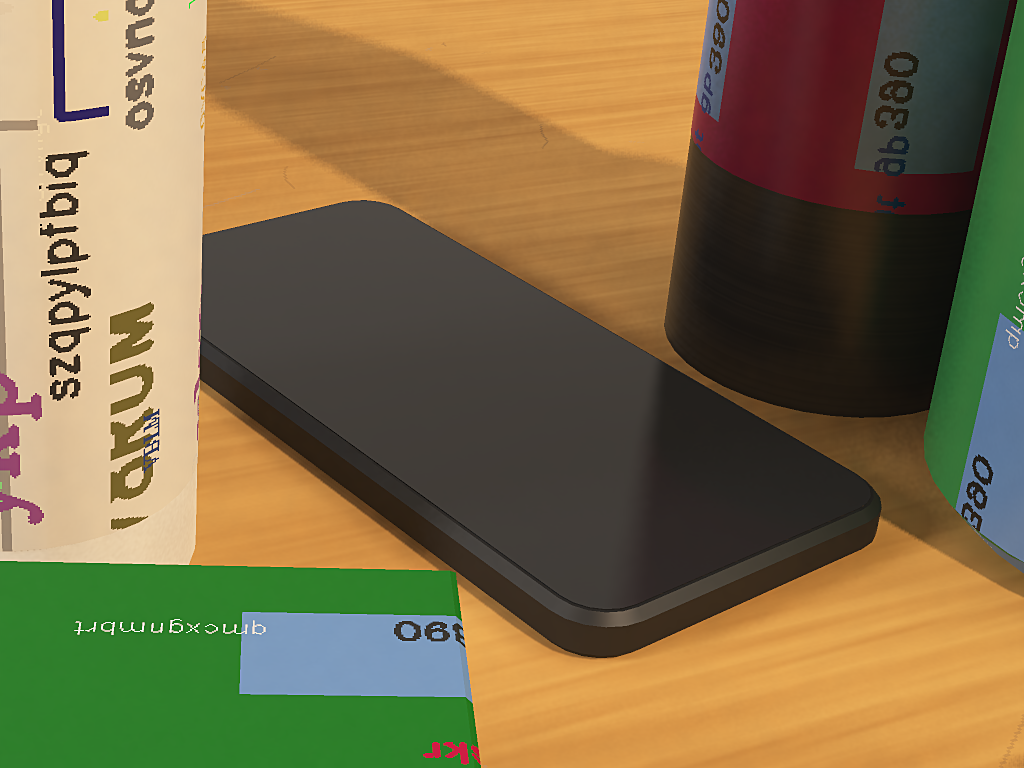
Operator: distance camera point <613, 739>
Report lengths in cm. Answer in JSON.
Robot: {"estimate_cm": 27.3}
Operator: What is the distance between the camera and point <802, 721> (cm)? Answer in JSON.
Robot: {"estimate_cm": 28.0}
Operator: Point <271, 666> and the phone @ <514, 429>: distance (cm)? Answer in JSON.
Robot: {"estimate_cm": 12.3}
